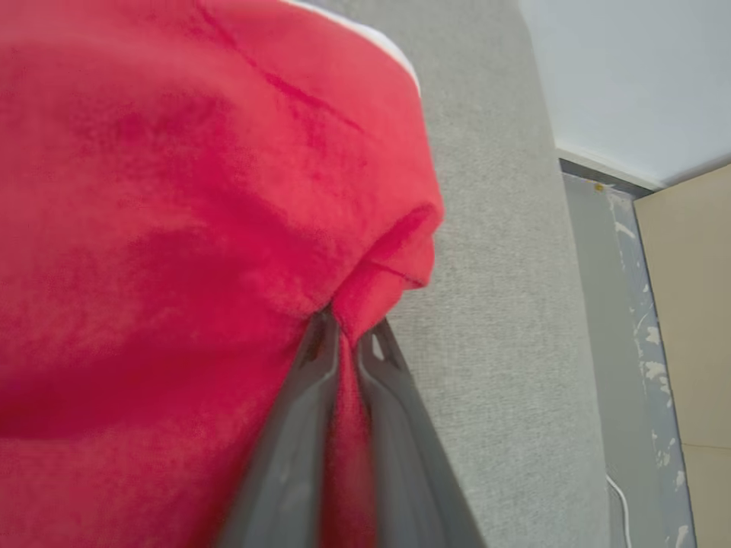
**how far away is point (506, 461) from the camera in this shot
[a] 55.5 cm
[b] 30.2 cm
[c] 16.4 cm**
c

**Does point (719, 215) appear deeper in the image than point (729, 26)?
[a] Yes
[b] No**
a

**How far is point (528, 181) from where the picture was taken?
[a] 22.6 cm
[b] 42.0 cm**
a

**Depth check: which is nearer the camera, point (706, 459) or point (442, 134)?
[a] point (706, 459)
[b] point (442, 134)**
b

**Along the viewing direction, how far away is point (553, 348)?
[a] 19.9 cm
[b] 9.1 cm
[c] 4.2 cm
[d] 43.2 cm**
a

